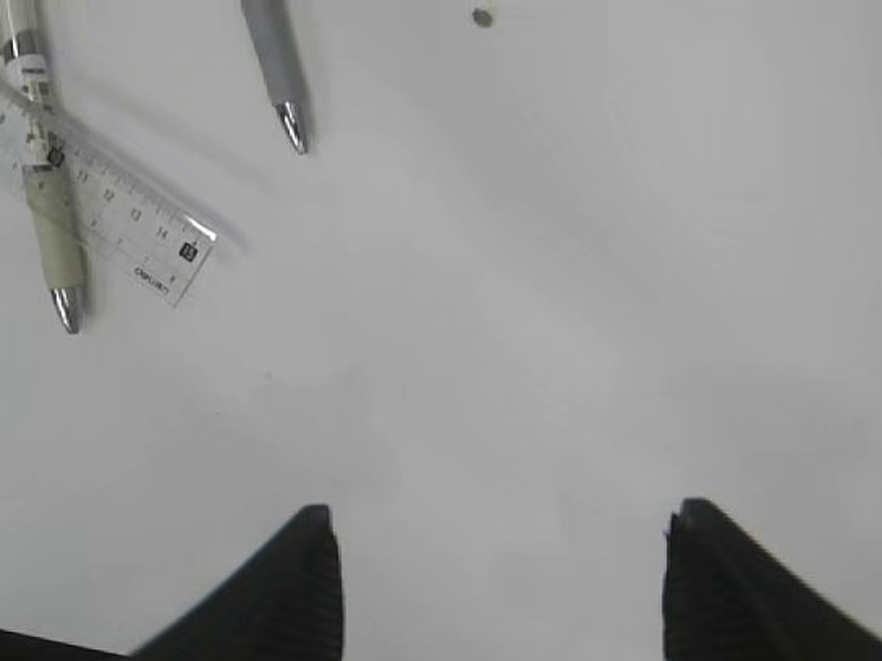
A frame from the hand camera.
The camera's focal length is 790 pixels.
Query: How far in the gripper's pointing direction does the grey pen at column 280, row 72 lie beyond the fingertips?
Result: ~16.8cm
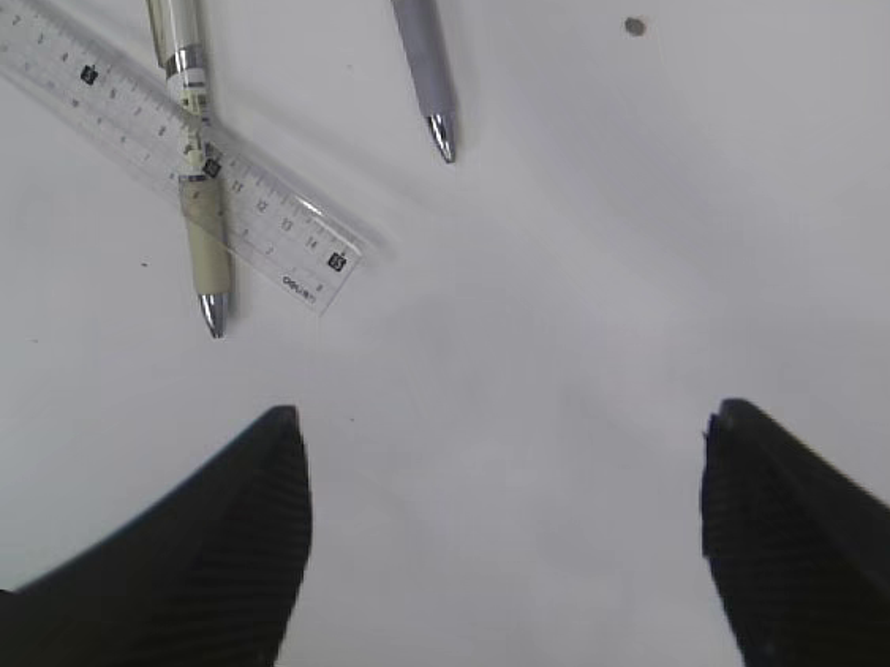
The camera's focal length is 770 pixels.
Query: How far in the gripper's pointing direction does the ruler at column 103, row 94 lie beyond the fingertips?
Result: ~15.6cm
